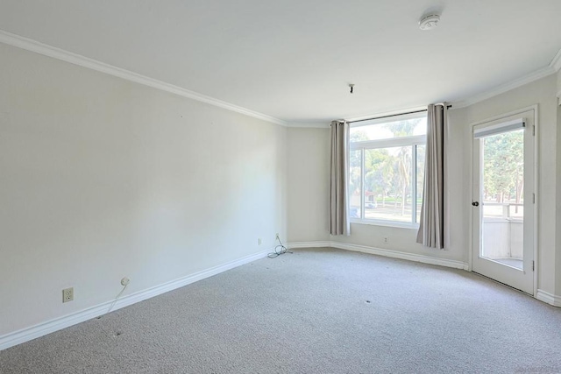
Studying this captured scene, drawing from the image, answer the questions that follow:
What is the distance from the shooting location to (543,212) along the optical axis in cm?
306

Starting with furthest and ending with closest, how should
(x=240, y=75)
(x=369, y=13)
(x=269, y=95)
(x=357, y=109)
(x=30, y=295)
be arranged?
1. (x=357, y=109)
2. (x=269, y=95)
3. (x=240, y=75)
4. (x=30, y=295)
5. (x=369, y=13)

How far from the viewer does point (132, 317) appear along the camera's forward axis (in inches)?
107

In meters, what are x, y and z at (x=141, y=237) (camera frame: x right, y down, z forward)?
(-1.55, 0.57, 3.13)

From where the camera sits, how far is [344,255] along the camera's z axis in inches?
195

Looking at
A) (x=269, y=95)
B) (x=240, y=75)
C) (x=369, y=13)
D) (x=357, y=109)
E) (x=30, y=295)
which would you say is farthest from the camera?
(x=357, y=109)

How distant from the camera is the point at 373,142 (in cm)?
514

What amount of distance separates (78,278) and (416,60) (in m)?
3.82

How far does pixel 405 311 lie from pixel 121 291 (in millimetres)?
2930

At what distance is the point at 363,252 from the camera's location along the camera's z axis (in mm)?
5137

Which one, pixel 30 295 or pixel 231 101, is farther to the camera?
pixel 231 101

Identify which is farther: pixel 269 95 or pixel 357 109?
pixel 357 109

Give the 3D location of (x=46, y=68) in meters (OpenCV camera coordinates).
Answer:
(-2.03, -1.03, 2.45)

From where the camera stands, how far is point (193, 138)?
12.2 ft

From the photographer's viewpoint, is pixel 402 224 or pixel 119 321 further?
pixel 402 224

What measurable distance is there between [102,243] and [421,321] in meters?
3.17

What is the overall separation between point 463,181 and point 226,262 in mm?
3684

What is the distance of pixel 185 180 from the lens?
3.61 m

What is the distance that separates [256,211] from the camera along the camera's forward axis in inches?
187

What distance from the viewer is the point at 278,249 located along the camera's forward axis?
205 inches

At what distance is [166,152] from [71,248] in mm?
1373

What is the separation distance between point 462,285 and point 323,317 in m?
2.02

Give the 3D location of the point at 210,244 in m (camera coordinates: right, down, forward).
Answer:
(-0.98, 0.81, 3.95)
